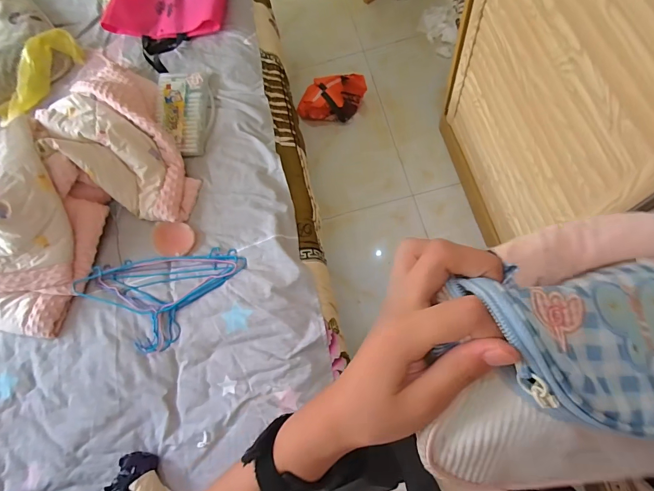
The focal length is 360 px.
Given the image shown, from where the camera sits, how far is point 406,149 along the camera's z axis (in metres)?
1.424

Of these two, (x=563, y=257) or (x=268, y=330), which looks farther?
(x=268, y=330)

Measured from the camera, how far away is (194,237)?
958 mm

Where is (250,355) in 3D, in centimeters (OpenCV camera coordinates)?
(-17.5, 25.2, 84.5)

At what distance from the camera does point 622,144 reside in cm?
59.9

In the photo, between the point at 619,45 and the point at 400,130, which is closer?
the point at 619,45

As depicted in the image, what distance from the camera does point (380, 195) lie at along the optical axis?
1428 millimetres

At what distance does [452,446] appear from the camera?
0.592ft

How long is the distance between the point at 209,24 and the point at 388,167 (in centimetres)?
77.4

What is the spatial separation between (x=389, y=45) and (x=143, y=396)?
5.095ft

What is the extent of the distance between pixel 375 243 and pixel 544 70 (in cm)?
84.5

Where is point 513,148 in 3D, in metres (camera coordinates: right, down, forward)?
(0.497, -0.257, 0.952)

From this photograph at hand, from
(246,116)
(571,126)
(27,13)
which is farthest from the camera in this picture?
(27,13)

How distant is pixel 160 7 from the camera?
1154 millimetres

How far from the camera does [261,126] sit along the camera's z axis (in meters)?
1.022

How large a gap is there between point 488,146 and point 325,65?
0.905 metres

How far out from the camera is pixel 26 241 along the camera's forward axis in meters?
0.861

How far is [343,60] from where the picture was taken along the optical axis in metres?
1.596

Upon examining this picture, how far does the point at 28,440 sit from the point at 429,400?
40.76 inches

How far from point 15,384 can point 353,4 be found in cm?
175.8

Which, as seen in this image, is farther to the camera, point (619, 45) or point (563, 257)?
point (619, 45)

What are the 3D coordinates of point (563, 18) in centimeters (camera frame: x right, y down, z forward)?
(43.2, -41.4, 65.1)

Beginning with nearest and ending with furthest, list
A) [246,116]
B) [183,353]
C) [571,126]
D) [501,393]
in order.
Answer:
[501,393]
[571,126]
[183,353]
[246,116]
